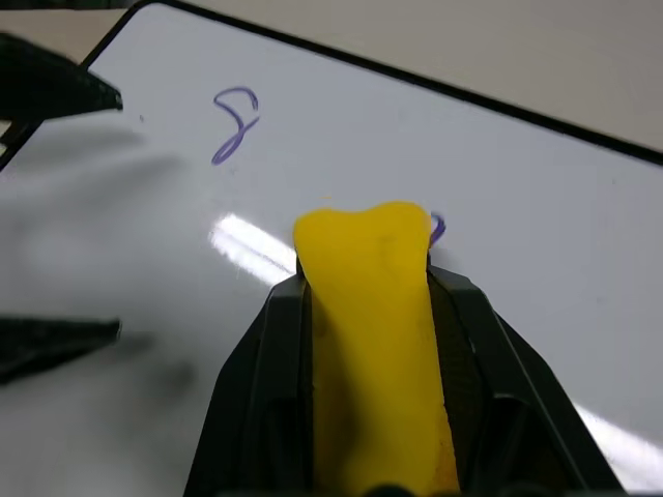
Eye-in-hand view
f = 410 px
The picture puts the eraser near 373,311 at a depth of 9.0 cm.
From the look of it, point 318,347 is 9.0 cm from the camera.
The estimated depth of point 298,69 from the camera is 16.1 cm.
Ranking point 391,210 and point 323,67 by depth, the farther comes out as point 323,67.
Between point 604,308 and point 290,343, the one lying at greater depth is point 604,308.
